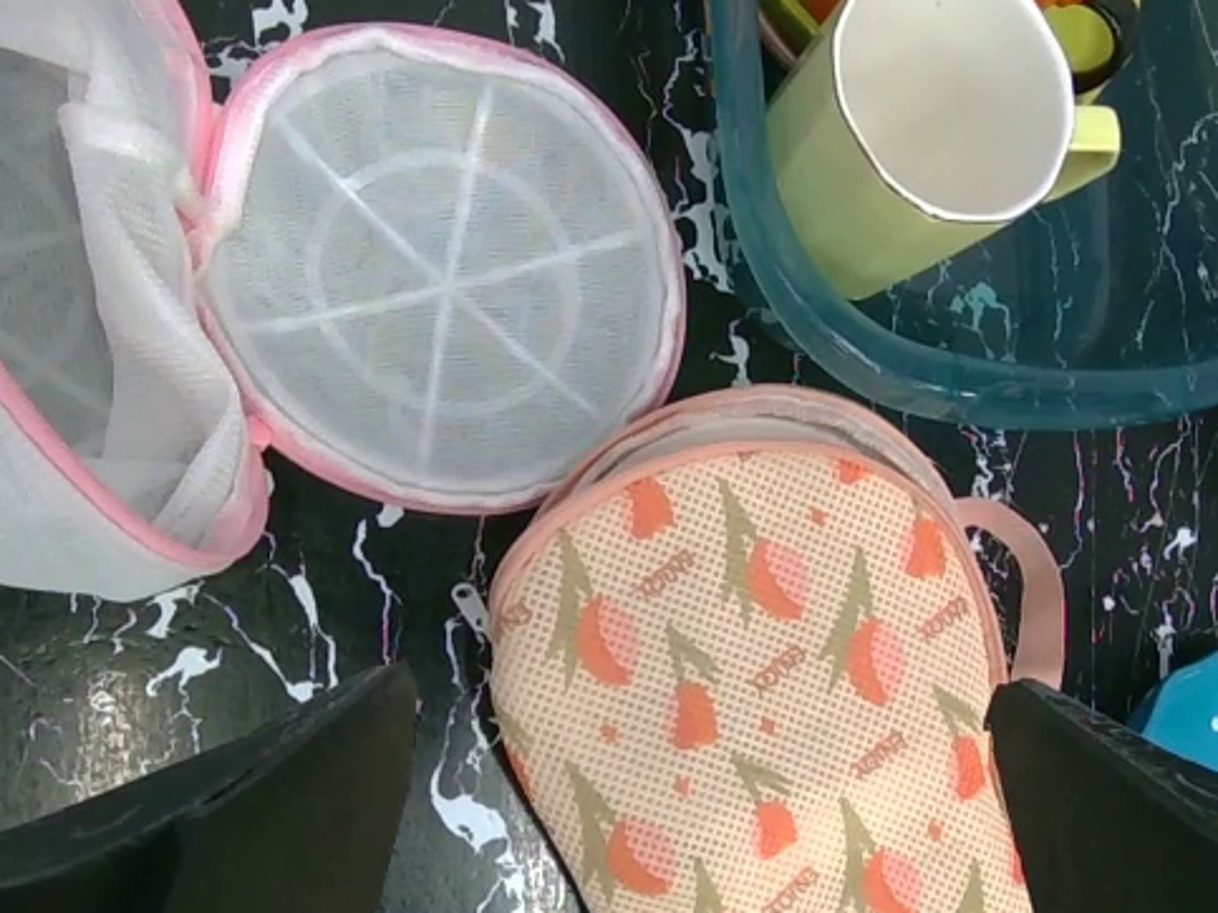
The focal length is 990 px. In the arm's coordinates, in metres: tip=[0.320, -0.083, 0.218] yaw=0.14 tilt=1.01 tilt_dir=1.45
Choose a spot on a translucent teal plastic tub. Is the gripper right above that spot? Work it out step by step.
Translucent teal plastic tub: pixel (1148, 296)
Going straight down, the gripper lands at: (502, 675)
Error right in the picture ≈ 0.300 m
Error up in the picture ≈ 0.180 m
Picture right, in the arm's axes = (cos(yaw), sin(yaw)) = (cos(0.14), sin(0.14)) = (0.990, 0.140)
Picture up, in the arm's axes = (-sin(yaw), cos(yaw)) = (-0.140, 0.990)
Move = error right × picture right + error up × picture up = 0.300 × (0.990, 0.140) + 0.180 × (-0.140, 0.990) = (0.272, 0.220) m
New position = tip + move = (0.320, -0.083) + (0.272, 0.220) = (0.592, 0.137) m
Length of the move = √(0.272² + 0.220²) = 0.350 m
Lined up (within 0.02 m)? 0.350 ≥ 0.02, so no
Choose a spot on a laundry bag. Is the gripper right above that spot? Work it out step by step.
Laundry bag: pixel (392, 271)
Going straight down, the gripper lands at: (502, 675)
Error right in the picture ≈ -0.039 m
Error up in the picture ≈ 0.133 m
Picture right, in the arm's axes = (cos(yaw), sin(yaw)) = (cos(0.14), sin(0.14)) = (0.990, 0.140)
Picture up, in the arm's axes = (-sin(yaw), cos(yaw)) = (-0.140, 0.990)
Move = error right × picture right + error up × picture up = -0.039 × (0.990, 0.140) + 0.133 × (-0.140, 0.990) = (-0.057, 0.126) m
New position = tip + move = (0.320, -0.083) + (-0.057, 0.126) = (0.263, 0.043) m
Length of the move = √((-0.057)² + 0.126²) = 0.138 m
Lined up (within 0.02 m)? 0.138 ≥ 0.02, so no
